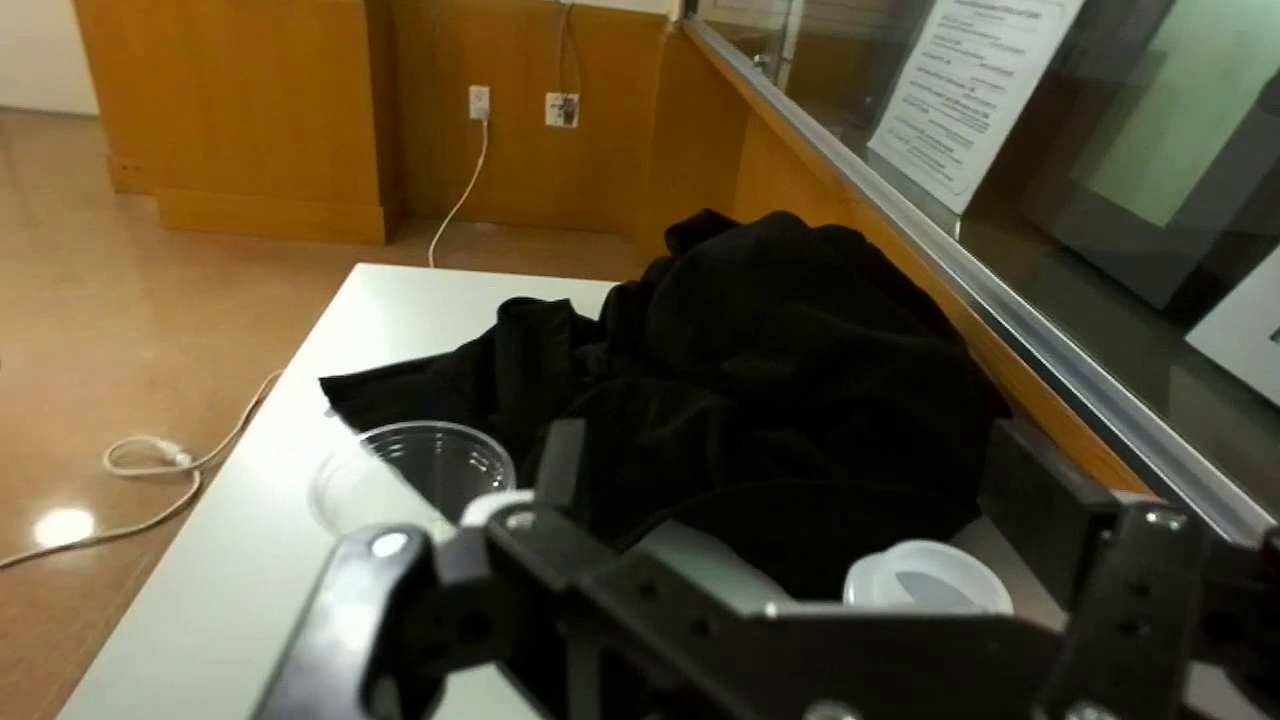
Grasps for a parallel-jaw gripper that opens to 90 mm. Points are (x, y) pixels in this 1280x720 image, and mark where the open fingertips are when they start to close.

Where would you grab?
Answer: [[728, 476], [762, 539]]

